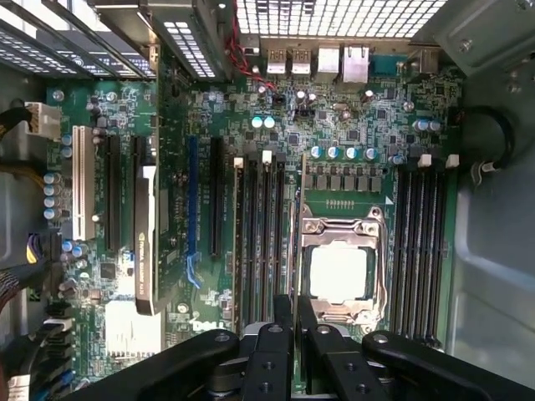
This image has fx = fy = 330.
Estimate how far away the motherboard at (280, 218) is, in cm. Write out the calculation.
Actual span ≈ 31.6 cm
Endpoints: (44, 212), (453, 223)
Span in pixels = √((453 - 44)² + (223 - 212)²) = 409 px
Depth = focal length · actual span / span in pixels = 330 · 31.6 / 409 = 25.5 cm
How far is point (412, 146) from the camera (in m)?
0.25
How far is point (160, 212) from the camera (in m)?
0.19
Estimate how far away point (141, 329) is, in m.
0.26
